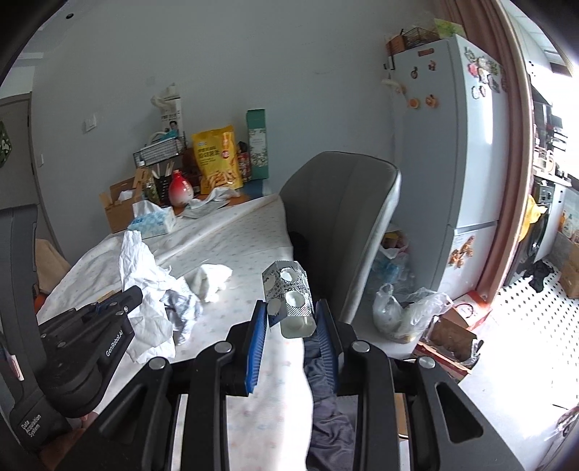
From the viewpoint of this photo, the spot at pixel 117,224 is 672 millimetres away.
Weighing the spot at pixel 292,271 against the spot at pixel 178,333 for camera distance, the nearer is the spot at pixel 292,271.
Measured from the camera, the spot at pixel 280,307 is 120 millimetres away.
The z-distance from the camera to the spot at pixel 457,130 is 606 millimetres.
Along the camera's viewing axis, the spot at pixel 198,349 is 257 millimetres out.
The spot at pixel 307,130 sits 1045 millimetres from the camera.
